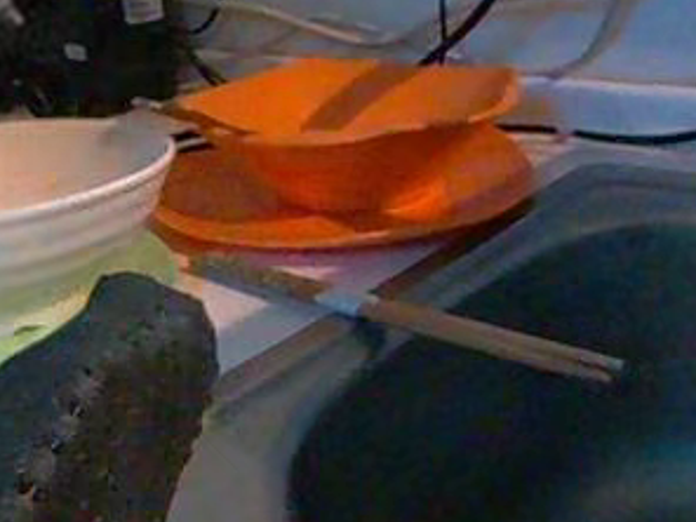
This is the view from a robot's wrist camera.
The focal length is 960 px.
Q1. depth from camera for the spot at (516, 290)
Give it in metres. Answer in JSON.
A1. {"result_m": 0.447}

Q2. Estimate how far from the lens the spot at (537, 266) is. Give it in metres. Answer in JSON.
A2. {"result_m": 0.460}

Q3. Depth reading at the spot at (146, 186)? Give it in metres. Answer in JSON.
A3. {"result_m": 0.383}

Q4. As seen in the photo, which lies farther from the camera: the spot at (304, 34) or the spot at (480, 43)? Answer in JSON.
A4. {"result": "spot at (304, 34)"}

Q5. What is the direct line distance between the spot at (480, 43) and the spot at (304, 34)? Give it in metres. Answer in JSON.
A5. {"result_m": 0.163}

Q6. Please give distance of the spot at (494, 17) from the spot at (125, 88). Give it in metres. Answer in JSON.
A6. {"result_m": 0.320}

